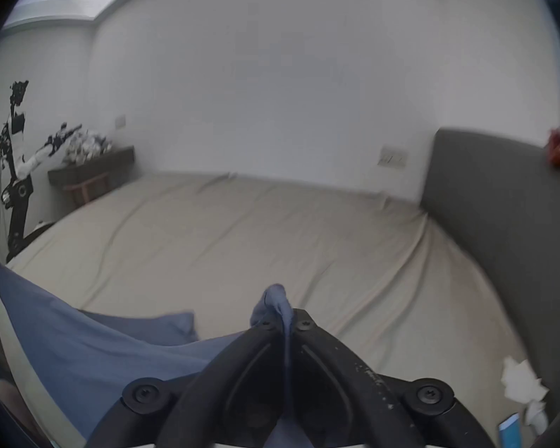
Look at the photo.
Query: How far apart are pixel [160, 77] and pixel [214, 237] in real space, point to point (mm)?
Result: ~1373mm
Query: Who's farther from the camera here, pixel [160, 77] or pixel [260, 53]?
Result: pixel [160, 77]
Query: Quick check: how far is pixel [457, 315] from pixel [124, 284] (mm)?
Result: ~910mm
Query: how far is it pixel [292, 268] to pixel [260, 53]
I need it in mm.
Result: ~1212mm
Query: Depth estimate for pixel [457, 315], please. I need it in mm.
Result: ~357mm
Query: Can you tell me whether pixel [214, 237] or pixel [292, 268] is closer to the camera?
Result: pixel [292, 268]
